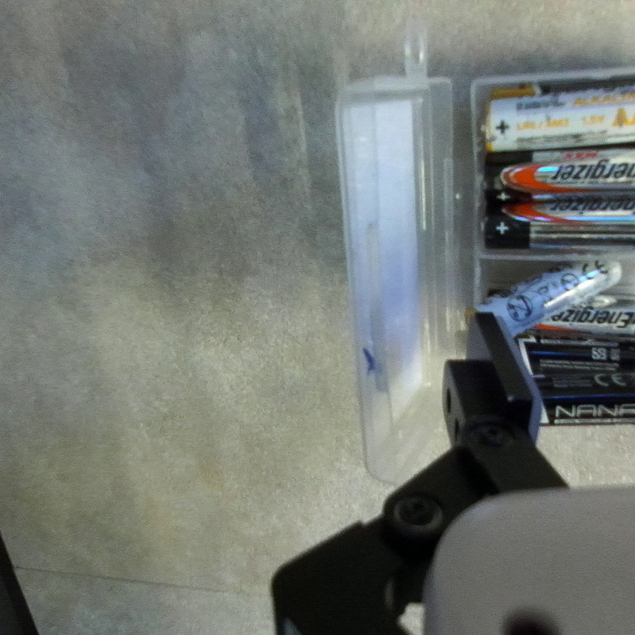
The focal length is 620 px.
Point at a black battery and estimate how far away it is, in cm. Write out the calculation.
Position in the image: (598, 397)
Edge pixels: (607, 373), (609, 424)
Size in pixels = √((609 − 607)² + (424 − 373)²) = 51 px
True size ≈ 1.3 cm
Distance from the camera = focal length × true size ÷ size in pixels = 620 × 1.3 ÷ 51 = 15.8 cm
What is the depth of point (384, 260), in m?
0.15
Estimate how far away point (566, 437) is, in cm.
22.8
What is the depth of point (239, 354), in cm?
25.7
